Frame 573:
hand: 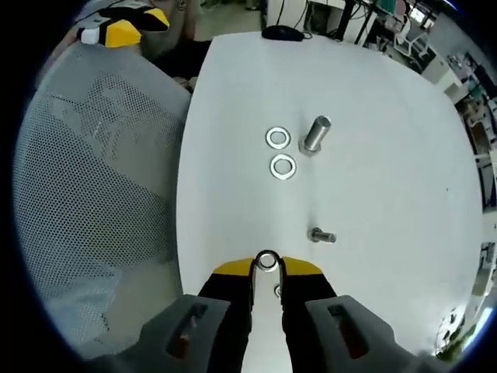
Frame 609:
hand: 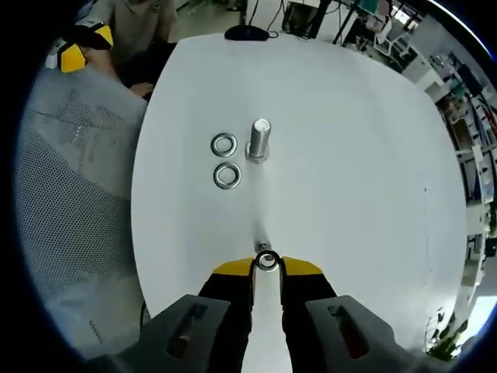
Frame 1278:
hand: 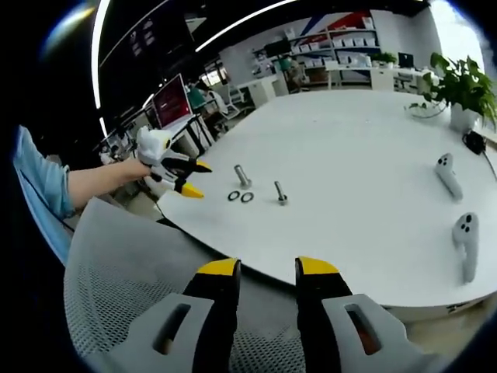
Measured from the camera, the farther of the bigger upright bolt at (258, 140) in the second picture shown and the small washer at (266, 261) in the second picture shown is the bigger upright bolt.
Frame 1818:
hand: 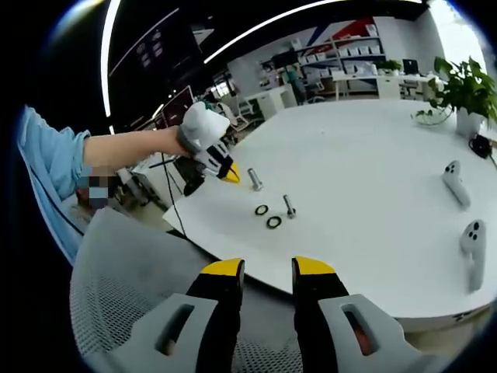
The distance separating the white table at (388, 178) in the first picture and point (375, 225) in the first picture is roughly 3 inches.
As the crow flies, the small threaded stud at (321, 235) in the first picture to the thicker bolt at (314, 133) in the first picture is 5 inches.
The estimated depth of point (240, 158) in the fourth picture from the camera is 28 inches.
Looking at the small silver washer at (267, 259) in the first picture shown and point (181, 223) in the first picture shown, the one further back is point (181, 223) in the first picture shown.
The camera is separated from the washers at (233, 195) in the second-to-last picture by 17 inches.
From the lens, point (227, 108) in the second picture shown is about 9 inches away.
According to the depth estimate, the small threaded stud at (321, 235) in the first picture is 6 inches from the camera.
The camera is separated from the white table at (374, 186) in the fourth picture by 12 inches.
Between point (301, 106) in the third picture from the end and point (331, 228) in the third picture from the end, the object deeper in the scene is point (301, 106) in the third picture from the end.
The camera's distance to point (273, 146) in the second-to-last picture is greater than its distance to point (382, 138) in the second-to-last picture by 7 inches.
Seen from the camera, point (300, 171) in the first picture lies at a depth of 9 inches.
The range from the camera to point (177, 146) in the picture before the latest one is 102 inches.
